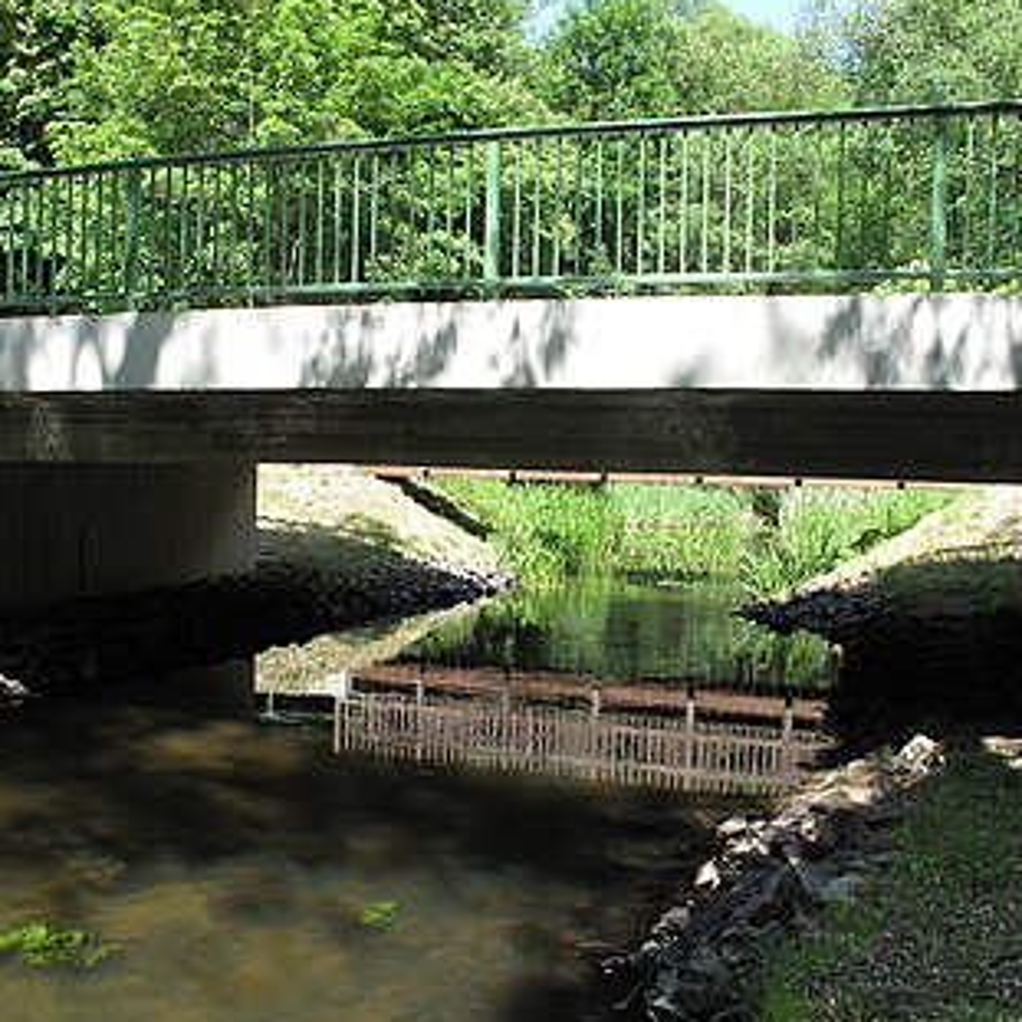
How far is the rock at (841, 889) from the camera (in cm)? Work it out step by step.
Edge pixels: (821, 895), (865, 882)
Actual span ≈ 21.3 cm
Span in the image = √((865 - 821)² + (895 - 882)²) = 46 px
Focal length ≈ 1390 px
Distance from the camera = focal length × actual span / span in the image = 1390 × 21.3 / 46 = 643.6 cm
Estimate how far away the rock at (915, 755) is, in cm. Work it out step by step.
Edge pixels: (892, 757), (944, 757)
Actual span ≈ 35.5 cm
Span in the image = 944 - 892 = 52 px
Distance from the camera = focal length × actual span / span in the image = 1390 × 35.5 / 52 = 948.9 cm
